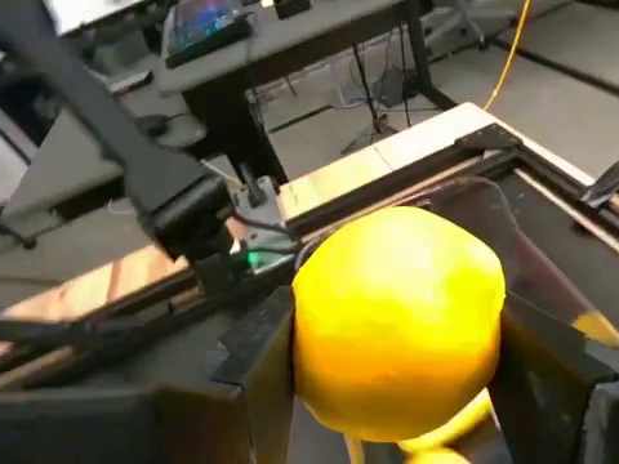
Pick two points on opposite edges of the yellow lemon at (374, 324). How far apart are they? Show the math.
True size ≈ 4.2 cm
Opposite edges: (295, 324), (499, 324)
Size in pixels = 499 - 295 = 204 px
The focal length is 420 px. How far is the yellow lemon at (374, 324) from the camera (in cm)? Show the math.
Distance from the camera = focal length · true size / size in pixels = 420 · 4.2 / 204 = 8.6 cm
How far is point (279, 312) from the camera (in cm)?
8.6
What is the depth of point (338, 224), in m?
0.52
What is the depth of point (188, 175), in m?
0.40
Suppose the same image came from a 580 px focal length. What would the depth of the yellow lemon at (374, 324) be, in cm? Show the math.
Distance from the camera = focal length · true size / size in pixels = 580 · 4.2 / 204 = 11.9 cm
